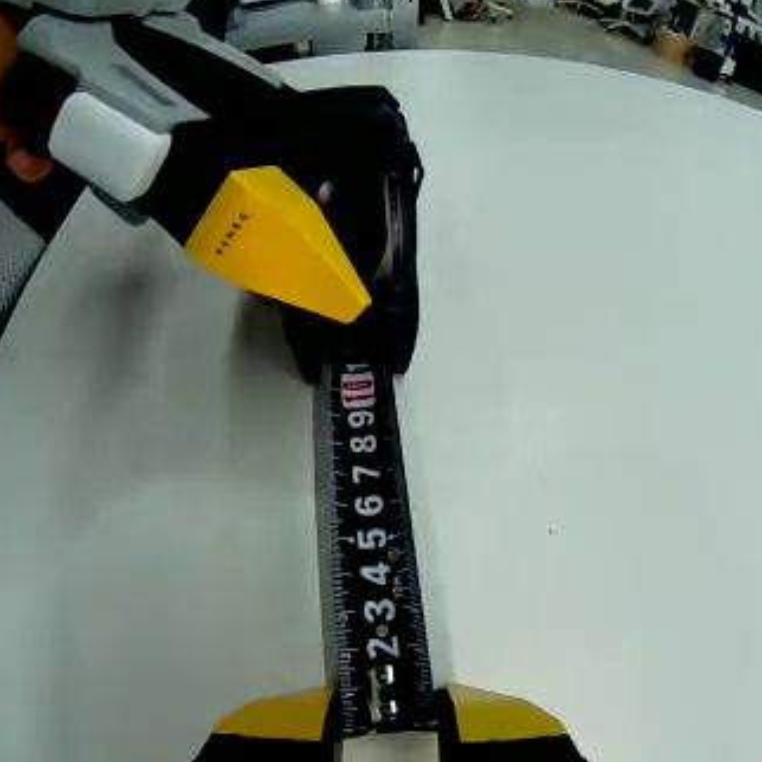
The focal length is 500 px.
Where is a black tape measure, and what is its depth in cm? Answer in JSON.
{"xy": [375, 616], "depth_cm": 12.3}
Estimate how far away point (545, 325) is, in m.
0.189
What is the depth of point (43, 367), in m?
0.191
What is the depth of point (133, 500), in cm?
15.8
